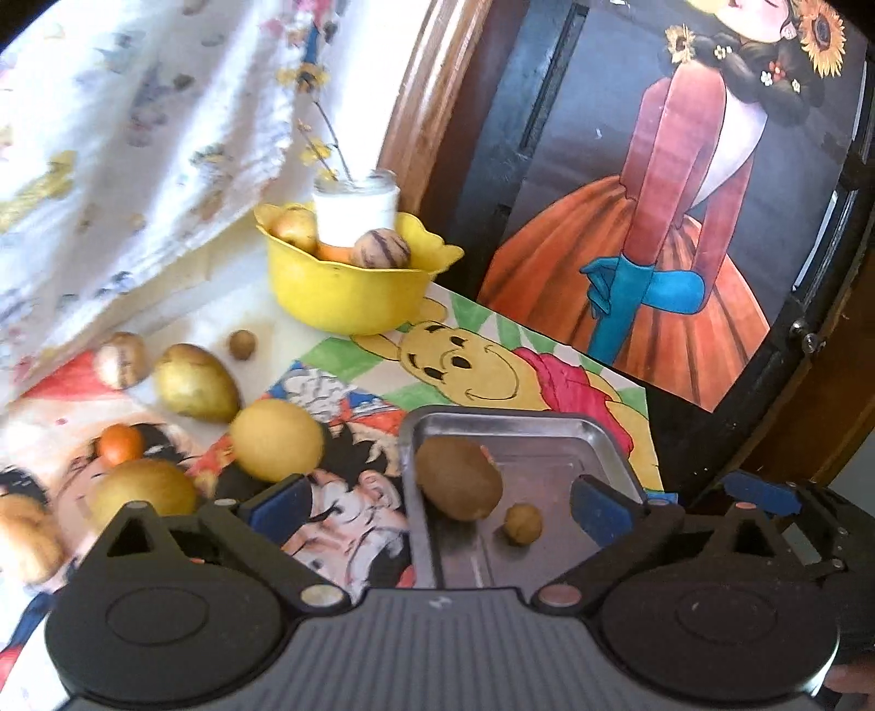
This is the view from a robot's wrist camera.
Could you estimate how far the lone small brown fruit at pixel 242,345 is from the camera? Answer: 32.9 centimetres
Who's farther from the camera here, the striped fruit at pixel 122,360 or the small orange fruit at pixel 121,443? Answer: the striped fruit
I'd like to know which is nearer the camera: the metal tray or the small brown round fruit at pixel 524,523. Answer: the small brown round fruit
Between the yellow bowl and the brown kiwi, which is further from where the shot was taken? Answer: the yellow bowl
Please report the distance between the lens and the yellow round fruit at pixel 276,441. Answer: 23.0 centimetres
